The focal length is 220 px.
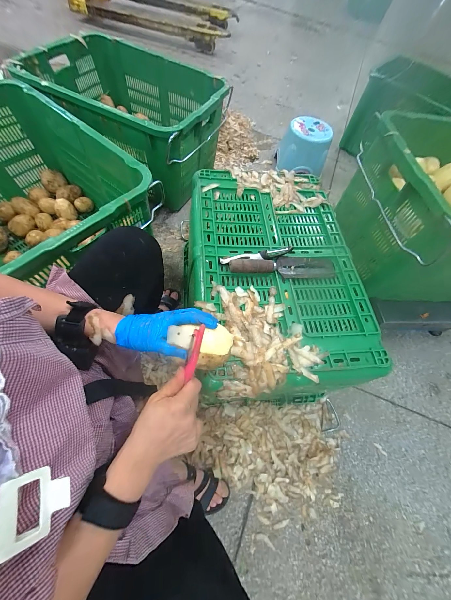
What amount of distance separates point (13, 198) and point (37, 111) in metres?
0.31

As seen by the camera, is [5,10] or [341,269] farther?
[5,10]

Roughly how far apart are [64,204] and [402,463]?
4.629ft

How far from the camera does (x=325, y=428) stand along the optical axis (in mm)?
671

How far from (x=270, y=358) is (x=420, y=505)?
67.9 cm

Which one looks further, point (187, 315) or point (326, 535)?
point (326, 535)

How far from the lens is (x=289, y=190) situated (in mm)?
598

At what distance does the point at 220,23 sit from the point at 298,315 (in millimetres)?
2173

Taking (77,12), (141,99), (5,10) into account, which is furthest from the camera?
(77,12)

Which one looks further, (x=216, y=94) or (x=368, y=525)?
(x=216, y=94)

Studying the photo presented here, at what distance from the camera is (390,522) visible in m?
0.59

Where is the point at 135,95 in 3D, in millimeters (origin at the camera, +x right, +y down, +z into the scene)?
(-395, -897, 962)

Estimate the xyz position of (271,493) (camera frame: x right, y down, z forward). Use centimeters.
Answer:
(12.5, 52.7, 59.6)

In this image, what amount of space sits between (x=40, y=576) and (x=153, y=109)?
1.39 meters

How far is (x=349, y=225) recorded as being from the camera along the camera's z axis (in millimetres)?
743

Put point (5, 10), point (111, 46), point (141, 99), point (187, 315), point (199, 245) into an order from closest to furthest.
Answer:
point (187, 315) < point (199, 245) < point (111, 46) < point (141, 99) < point (5, 10)

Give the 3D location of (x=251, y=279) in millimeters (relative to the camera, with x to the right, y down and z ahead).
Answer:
(57, -44, 485)

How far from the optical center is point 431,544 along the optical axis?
1.855ft

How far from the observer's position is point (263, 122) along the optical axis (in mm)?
1390

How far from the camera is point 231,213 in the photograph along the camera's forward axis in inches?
22.36

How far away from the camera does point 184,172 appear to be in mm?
822

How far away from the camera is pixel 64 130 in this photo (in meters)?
0.67

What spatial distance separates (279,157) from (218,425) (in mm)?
1225
